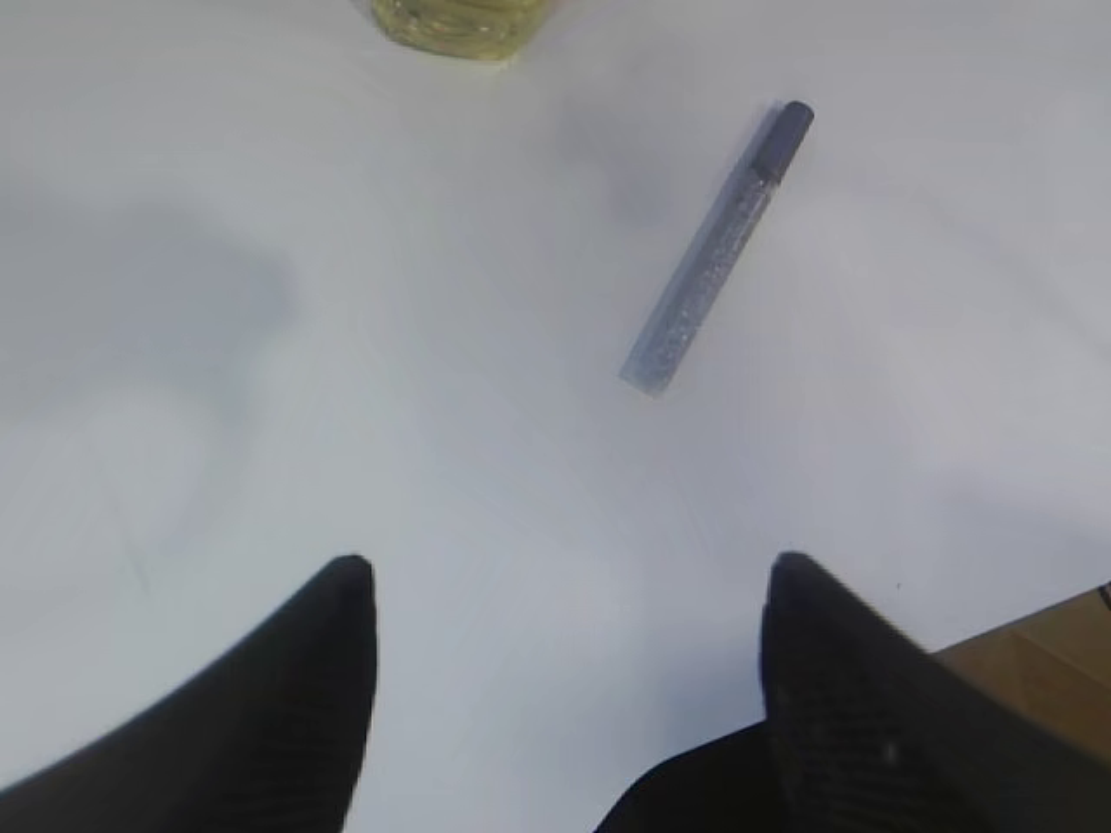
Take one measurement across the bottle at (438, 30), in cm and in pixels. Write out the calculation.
Real size ≈ 5.6 cm
Edges: (384, 30), (535, 30)
Size in pixels = 535 − 384 = 151 px
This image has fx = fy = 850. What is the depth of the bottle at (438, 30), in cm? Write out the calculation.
Distance from the camera = focal length × real size / size in pixels = 850 × 5.6 / 151 = 31.5 cm
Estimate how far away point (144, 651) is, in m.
0.297
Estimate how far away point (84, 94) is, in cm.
29.0
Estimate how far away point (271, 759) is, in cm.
8.1
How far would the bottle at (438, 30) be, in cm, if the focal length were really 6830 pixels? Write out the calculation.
Distance from the camera = focal length × real size / size in pixels = 6830 × 5.6 / 151 = 253.3 cm
